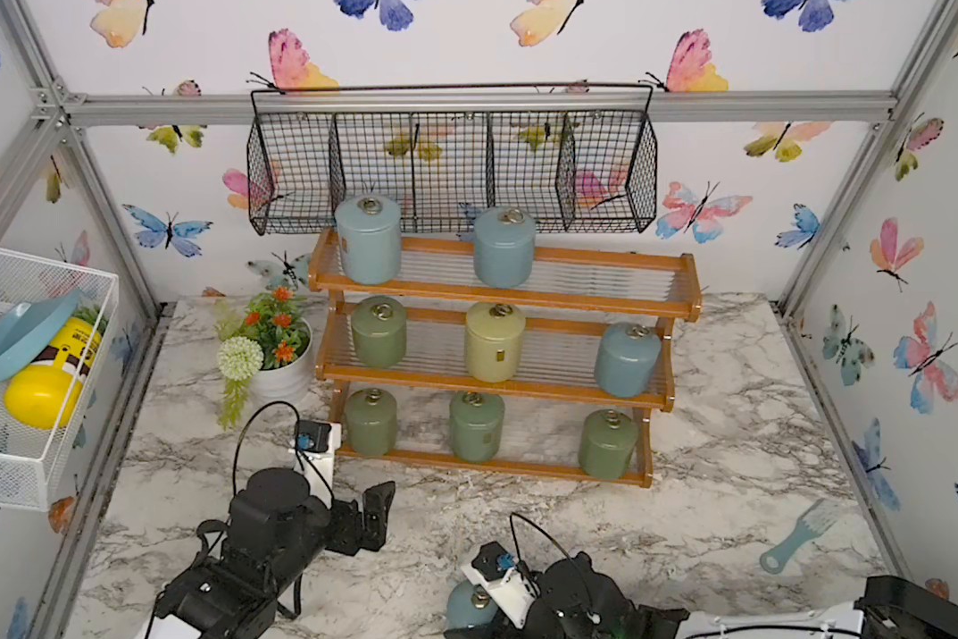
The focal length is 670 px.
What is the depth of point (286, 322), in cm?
100.6
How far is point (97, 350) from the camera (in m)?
0.766
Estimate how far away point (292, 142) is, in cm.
97.4
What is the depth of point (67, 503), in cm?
102.3
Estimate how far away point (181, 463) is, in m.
1.031
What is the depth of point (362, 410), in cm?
98.3
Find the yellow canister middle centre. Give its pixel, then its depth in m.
(494, 329), 0.881 m
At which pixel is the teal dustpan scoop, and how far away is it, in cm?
(11, 343), 68.7 cm
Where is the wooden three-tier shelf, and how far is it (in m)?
(561, 374), 0.969 m
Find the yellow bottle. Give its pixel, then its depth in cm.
(45, 393), 70.8 cm
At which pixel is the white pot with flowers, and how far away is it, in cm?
(269, 361), 101.1 cm
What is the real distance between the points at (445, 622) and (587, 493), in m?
0.285
